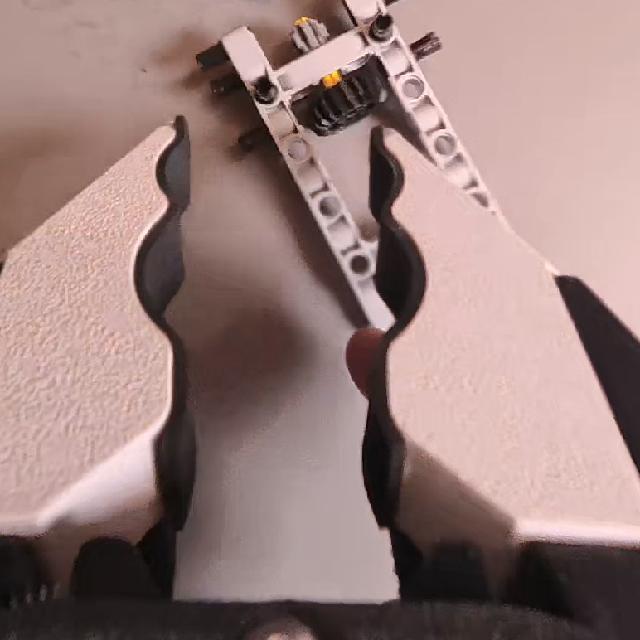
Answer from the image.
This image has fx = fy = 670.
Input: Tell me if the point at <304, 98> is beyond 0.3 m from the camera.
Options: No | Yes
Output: No
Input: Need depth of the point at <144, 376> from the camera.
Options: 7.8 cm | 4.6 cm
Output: 7.8 cm
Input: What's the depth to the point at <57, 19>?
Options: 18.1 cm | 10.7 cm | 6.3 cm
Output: 18.1 cm
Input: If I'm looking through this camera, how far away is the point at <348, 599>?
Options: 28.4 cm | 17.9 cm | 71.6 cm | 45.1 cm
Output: 17.9 cm
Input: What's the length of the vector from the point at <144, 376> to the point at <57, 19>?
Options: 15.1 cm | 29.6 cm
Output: 15.1 cm
